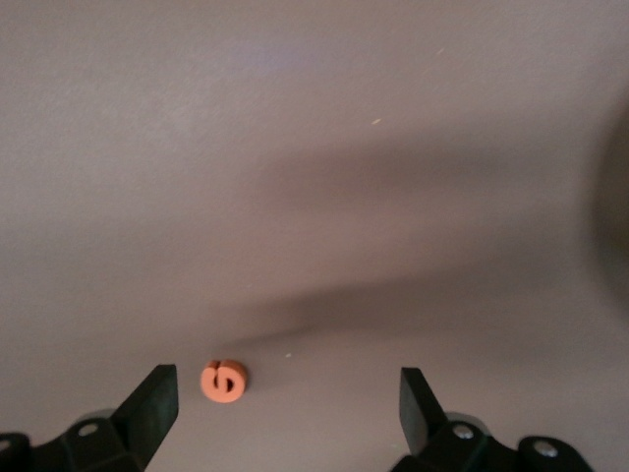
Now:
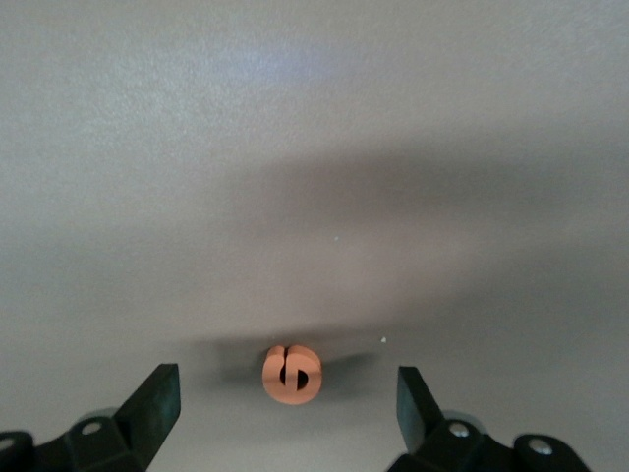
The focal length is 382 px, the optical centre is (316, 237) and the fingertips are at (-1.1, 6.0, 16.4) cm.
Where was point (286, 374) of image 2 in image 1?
[218, 381]
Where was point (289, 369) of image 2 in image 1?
[220, 377]
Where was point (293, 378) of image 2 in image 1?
[223, 384]
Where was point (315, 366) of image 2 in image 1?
[240, 375]
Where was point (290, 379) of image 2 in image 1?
[221, 385]
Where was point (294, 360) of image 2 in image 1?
[223, 371]
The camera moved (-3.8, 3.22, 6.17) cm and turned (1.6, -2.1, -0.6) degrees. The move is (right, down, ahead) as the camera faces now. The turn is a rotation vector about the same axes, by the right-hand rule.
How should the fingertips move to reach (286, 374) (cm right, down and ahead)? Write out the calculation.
Same point in image 1: (218, 381)
Lens distortion: small
With the camera's turn undone = (218, 381) rotated by (-1.6, 2.1, 0.6) degrees = (230, 391)
Parallax in x = 230 - 286 = -56 px
Pixels from centre = 230 - 316 = -86 px
Depth = (focal length × move right - pixels from centre × move ahead) / parallax = (382 × (-3.8) - (-86) × 6.17) / (-56) = (-1451.6 - (-530.62)) / (-56) = -920.98 / (-56) = 16.4 cm
Right of the camera = (x - centre x) × depth / focal length = (286 - 316) × 16.4 / 382 = -1.3 cm
Down from the camera = (y - centre y) × depth / focal length = (374 - 237) × 16.4 / 382 = 5.9 cm
Offset = (right, down, depth) - fingertips = (-1.3, 5.9, 16.4) - (-1.1, 6.0, 16.4) = (-0.2, -0.1, 0.0) cm
Would the fingertips close on that exact spot? yes
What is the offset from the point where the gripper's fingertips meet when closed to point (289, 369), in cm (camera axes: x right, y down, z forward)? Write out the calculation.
Same point in image 1: (220, 377)
Lens distortion: small
With the camera's turn undone = (220, 377) rotated by (-1.6, 2.1, 0.6) degrees = (232, 387)
Parallax in x = 232 - 289 = -57 px
Pixels from centre = 232 - 316 = -84 px
Depth = (focal length × move right - pixels from centre × move ahead) / parallax = (382 × (-3.8) - (-84) × 6.17) / (-57) = (-1451.6 - (-518.28)) / (-57) = -933.32 / (-57) = 16.4 cm
Right of the camera = (x - centre x) × depth / focal length = (289 - 316) × 16.4 / 382 = -1.2 cm
Down from the camera = (y - centre y) × depth / focal length = (369 - 237) × 16.4 / 382 = 5.7 cm
Offset = (right, down, depth) - fingertips = (-1.2, 5.7, 16.4) - (-1.1, 6.0, 16.4) = (-0.1, -0.3, 0.0) cm
Would the fingertips close on that exact spot? yes
